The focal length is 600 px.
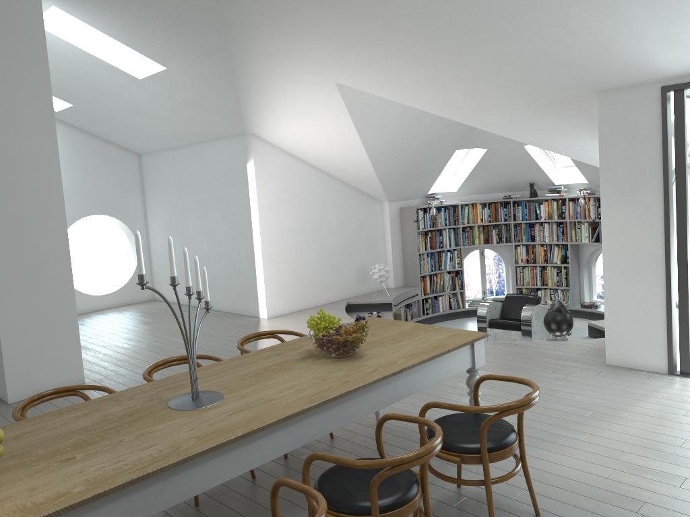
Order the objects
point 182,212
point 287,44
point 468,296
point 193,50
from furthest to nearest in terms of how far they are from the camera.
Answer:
1. point 468,296
2. point 182,212
3. point 193,50
4. point 287,44

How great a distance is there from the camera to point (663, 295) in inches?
198

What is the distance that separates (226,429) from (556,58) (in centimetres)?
397

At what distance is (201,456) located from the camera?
2368mm

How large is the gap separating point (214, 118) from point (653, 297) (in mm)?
5676

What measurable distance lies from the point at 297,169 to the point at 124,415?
6.35m

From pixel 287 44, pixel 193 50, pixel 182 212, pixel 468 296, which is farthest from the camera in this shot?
pixel 468 296

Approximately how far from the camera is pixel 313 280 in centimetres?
908

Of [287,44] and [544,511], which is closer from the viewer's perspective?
[544,511]

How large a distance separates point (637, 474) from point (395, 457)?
1.96 meters

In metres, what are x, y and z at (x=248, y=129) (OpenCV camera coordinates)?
(-1.32, -1.51, 8.12)

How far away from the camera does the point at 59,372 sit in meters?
5.87

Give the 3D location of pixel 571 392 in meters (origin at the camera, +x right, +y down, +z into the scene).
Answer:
(1.82, 1.23, 4.81)

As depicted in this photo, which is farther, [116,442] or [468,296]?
[468,296]

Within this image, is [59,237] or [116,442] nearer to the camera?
[116,442]

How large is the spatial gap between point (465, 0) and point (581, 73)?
1.30m

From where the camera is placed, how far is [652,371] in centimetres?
517

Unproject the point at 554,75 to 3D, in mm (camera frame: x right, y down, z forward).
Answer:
(1806, -1420, 5139)

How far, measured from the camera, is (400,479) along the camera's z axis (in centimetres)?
260

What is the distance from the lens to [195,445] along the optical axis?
2.37 meters

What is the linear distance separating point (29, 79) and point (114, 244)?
40.6 feet

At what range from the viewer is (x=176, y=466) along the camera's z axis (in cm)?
229

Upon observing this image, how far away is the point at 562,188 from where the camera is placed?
10.1 metres
